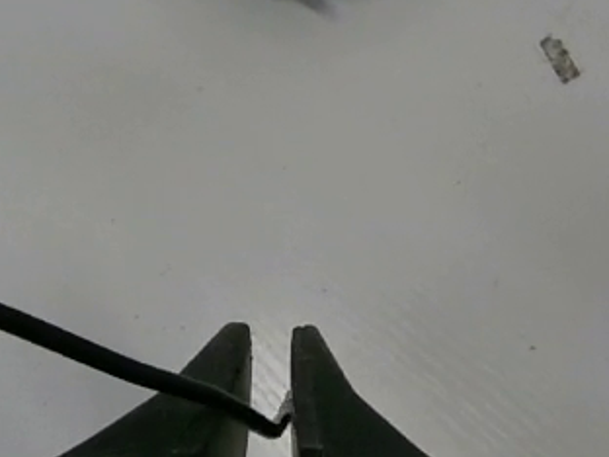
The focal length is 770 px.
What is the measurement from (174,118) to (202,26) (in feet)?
0.22

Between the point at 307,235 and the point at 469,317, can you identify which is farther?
the point at 307,235

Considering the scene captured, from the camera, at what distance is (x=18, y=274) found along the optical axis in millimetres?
368

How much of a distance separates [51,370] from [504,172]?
0.701ft

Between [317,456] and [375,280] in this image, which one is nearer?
[317,456]

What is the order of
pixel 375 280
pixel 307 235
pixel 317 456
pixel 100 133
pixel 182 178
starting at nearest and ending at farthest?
pixel 317 456, pixel 375 280, pixel 307 235, pixel 182 178, pixel 100 133

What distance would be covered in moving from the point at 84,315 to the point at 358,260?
12.6 centimetres

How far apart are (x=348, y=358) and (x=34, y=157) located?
216mm

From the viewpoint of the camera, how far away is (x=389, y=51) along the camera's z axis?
38.7 centimetres

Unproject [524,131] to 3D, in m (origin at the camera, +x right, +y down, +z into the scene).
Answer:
(0.096, -0.042, 0.338)

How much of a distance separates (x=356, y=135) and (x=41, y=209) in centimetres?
16.3

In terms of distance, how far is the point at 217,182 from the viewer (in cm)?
36.7

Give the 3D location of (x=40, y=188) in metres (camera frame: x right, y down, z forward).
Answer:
(-0.137, -0.021, 0.397)

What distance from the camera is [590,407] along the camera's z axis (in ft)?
0.87

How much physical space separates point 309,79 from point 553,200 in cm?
14.0

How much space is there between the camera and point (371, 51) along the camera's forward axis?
1.280 ft

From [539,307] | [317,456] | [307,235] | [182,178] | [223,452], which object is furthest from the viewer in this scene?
[182,178]

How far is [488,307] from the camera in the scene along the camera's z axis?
0.971ft

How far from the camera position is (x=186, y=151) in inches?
15.14

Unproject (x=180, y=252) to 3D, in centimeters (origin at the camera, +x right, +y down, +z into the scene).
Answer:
(-5.7, 1.1, 35.0)

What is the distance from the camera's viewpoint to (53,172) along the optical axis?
40.0 cm

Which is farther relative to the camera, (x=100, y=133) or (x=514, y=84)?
(x=100, y=133)

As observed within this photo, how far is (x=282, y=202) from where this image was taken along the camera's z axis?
351mm
